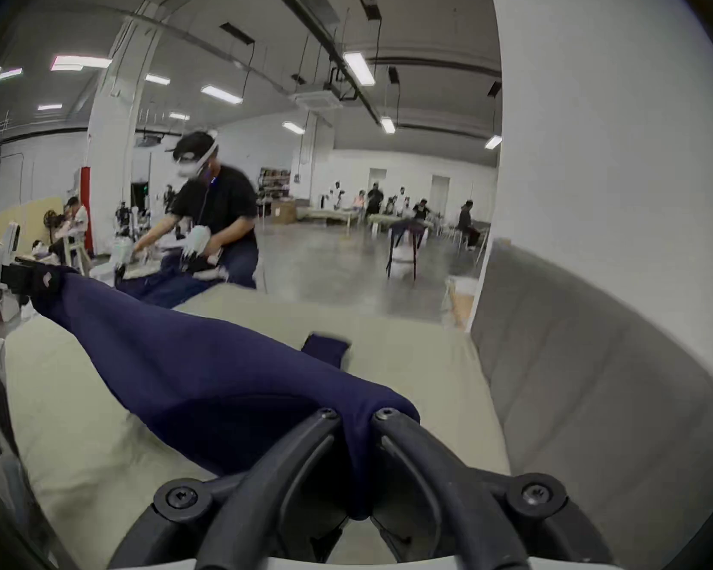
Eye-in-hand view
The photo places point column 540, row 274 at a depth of 15.1 in.
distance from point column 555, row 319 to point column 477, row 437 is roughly 11.3 in
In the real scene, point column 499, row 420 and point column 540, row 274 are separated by 12.5 in, point to point.
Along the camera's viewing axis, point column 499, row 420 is 16.4 in out.
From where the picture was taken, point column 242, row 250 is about 50.5 in away.
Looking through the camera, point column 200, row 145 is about 39.4 in away.
